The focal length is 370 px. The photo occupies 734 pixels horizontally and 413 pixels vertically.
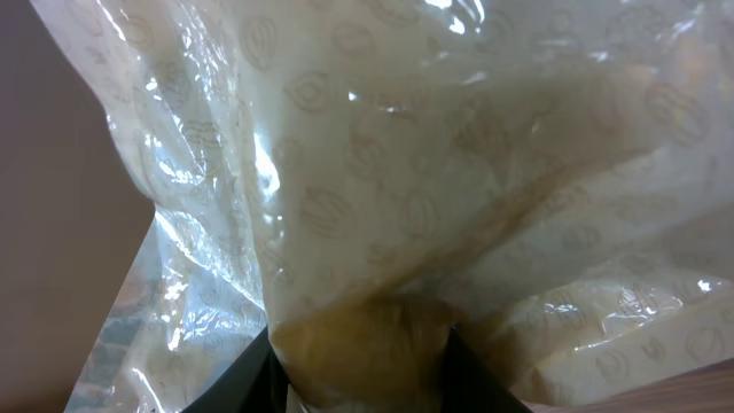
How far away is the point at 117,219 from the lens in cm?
30.3

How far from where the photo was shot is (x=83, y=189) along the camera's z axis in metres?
0.266

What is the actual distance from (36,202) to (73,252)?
76 mm

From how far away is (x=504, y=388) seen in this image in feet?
0.203

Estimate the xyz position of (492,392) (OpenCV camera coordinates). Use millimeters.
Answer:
(21, 30, 60)

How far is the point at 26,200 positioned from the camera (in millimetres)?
254

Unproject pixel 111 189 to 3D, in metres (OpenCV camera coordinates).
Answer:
(-0.187, -0.011, 0.275)

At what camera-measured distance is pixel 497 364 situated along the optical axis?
9.4 cm

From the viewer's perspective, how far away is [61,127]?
0.218 meters

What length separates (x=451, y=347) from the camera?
0.078 meters

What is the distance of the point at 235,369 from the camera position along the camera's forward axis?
0.221 ft

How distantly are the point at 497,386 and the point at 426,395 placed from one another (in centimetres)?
2.2

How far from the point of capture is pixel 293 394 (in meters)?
0.080

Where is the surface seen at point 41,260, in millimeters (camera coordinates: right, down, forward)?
(-274, 48, 313)
